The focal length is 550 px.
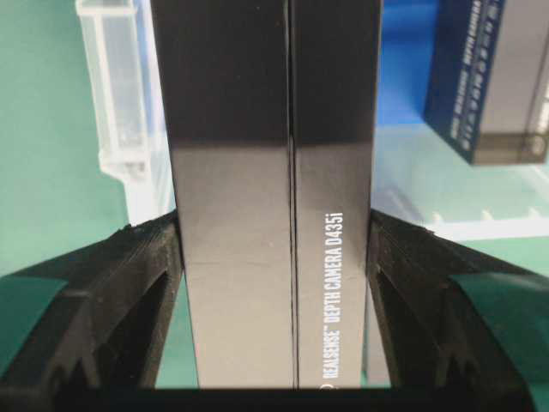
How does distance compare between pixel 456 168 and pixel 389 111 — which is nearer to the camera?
pixel 456 168

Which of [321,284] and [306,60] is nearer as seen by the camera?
[306,60]

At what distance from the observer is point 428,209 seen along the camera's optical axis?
0.34 m

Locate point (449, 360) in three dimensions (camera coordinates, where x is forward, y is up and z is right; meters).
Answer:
(0.100, -0.029, 0.034)

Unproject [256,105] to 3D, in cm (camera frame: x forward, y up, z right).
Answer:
(13.6, 2.4, -0.2)

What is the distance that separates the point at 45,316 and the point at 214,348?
0.08 meters

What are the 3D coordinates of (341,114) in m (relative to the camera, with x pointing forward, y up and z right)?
(0.138, 0.022, 0.019)

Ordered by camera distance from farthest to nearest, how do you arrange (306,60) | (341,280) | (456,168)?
(456,168), (341,280), (306,60)

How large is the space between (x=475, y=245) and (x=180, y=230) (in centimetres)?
44.1

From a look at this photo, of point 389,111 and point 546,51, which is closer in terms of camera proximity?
point 546,51

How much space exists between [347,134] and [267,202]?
0.091ft

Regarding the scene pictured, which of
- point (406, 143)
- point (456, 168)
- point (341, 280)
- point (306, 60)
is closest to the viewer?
point (306, 60)

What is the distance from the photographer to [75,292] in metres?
0.10

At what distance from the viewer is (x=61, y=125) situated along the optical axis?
41.9 centimetres

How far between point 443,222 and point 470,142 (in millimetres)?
62

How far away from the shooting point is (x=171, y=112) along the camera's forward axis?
0.14 meters

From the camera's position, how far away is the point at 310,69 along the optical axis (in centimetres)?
13.3

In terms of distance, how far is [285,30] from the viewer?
129 millimetres

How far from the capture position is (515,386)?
8.0cm

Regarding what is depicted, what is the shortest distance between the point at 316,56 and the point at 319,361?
9.2 centimetres

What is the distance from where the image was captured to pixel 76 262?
11.4 centimetres

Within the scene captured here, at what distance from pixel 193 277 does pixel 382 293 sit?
0.173ft

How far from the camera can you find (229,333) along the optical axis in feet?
0.53
